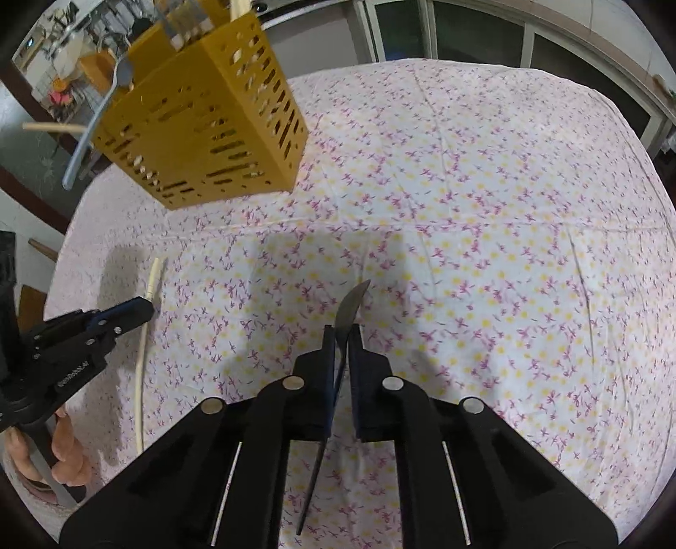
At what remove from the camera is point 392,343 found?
12.9cm

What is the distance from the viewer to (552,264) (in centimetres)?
11.6

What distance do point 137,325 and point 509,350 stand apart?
0.802 ft

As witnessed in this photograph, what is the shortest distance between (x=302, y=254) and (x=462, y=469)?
141 mm

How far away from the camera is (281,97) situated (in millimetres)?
159

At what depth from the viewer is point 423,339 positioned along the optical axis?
125 mm

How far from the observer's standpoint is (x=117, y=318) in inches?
5.27

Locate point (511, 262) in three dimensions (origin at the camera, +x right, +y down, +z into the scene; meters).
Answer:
(0.099, -0.004, 0.125)

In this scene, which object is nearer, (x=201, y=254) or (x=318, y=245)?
(x=318, y=245)

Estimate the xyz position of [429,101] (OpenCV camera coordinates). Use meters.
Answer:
(0.081, -0.148, 0.187)

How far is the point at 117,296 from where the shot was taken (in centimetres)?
20.4

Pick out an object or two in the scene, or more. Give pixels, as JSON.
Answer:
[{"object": "metal spoon", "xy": [353, 302]}]

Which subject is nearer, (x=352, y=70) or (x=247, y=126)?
(x=247, y=126)

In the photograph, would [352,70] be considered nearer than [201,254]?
No

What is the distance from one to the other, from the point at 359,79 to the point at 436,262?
0.709ft

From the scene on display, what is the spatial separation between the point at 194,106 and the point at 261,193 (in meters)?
0.091

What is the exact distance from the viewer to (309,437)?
0.065m

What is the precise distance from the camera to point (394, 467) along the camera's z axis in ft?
0.339
